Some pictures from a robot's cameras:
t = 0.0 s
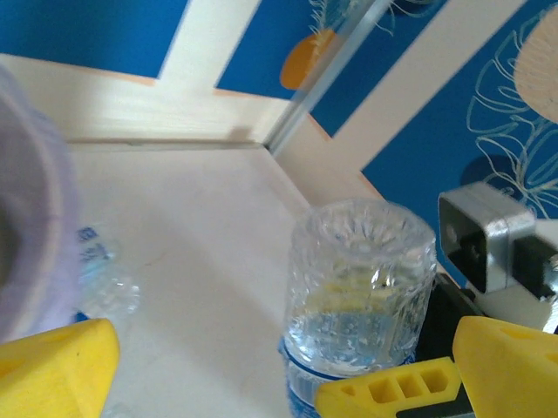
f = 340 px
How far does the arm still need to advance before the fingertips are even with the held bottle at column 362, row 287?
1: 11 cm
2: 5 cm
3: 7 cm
2
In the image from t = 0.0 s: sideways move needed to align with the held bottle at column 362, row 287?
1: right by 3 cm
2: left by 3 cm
1
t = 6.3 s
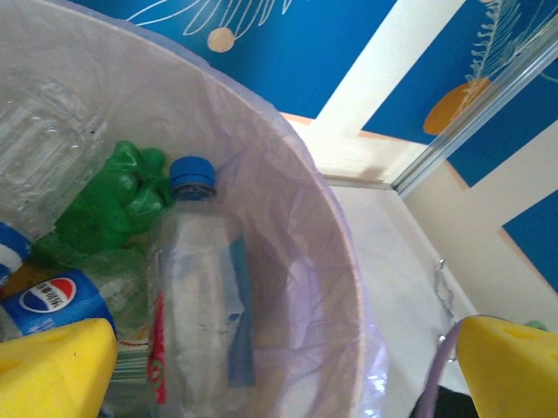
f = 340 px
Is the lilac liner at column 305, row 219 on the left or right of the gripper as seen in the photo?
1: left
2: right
2
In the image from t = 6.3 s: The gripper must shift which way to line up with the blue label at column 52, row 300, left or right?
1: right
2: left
2
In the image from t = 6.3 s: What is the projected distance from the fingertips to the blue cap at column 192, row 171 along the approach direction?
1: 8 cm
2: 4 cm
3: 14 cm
3
